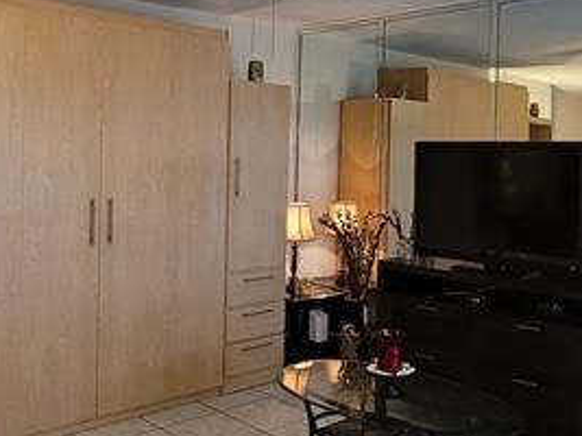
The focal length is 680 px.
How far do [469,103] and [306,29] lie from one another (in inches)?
58.0

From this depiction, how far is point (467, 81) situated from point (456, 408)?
2267 millimetres

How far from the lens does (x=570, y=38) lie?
12.6 feet

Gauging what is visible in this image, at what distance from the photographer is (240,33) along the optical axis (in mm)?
4865

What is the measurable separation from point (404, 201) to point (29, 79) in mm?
2628

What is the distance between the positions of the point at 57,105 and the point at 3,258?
0.84m

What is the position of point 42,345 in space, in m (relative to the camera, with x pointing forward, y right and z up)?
(3.66, -1.31, -0.66)

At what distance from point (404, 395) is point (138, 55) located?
2.34 m

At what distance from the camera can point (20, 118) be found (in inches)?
137

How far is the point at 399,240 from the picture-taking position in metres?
4.85

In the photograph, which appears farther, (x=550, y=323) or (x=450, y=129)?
(x=450, y=129)

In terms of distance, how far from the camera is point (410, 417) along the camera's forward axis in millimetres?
2864

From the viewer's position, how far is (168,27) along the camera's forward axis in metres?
3.97

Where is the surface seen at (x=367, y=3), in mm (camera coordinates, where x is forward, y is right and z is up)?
(4344, 501, 1410)

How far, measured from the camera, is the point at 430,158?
163 inches

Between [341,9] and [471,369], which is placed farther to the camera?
[341,9]

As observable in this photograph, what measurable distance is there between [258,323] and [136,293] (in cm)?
95

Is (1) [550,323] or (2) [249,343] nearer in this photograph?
(1) [550,323]

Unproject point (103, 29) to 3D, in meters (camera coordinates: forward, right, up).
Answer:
(3.72, -1.03, 1.05)

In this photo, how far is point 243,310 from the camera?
177 inches

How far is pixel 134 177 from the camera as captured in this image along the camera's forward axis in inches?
155
